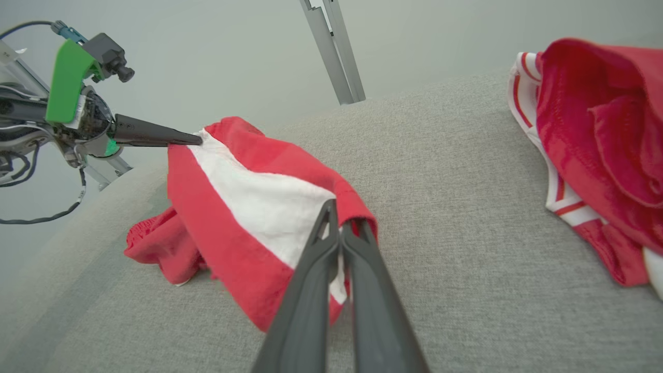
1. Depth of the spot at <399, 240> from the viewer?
17 cm
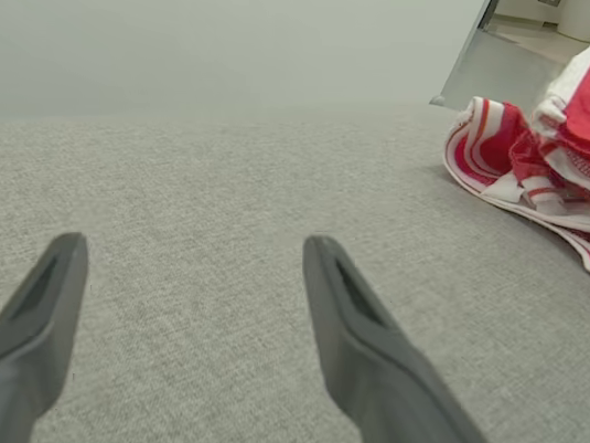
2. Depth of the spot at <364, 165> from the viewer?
36 cm
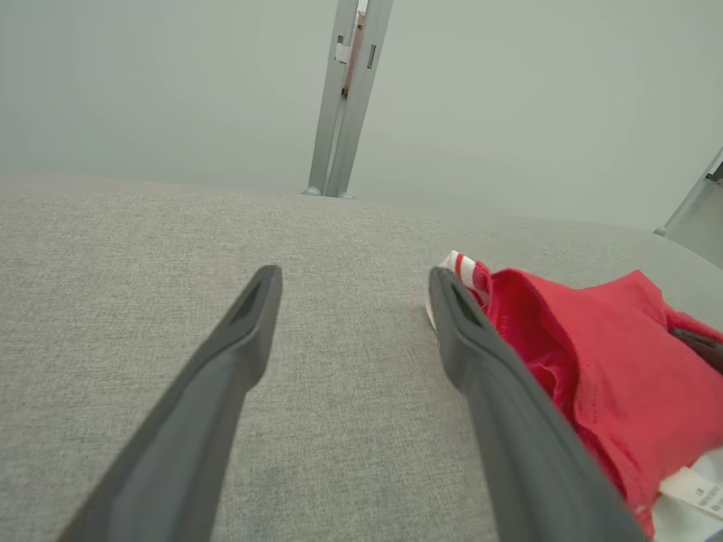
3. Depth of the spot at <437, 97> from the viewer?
66 cm
